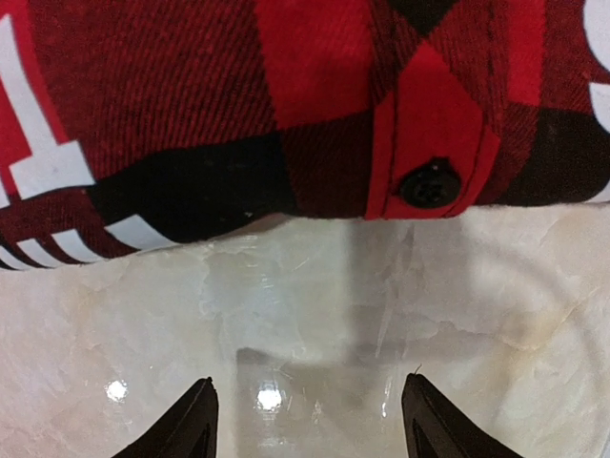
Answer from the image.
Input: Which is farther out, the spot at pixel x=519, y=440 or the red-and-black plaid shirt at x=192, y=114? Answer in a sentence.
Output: Of the spot at pixel x=519, y=440 and the red-and-black plaid shirt at x=192, y=114, the one with the larger depth is the spot at pixel x=519, y=440.
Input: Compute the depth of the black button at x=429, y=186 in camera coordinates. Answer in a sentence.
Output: From the lens, the black button at x=429, y=186 is about 0.058 meters away.
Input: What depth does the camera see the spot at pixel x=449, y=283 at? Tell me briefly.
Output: The spot at pixel x=449, y=283 sits 0.111 meters from the camera.
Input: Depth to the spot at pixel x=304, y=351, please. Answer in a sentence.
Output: Along the camera's viewing axis, the spot at pixel x=304, y=351 is 0.115 meters out.
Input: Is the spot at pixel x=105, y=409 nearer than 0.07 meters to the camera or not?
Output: No.
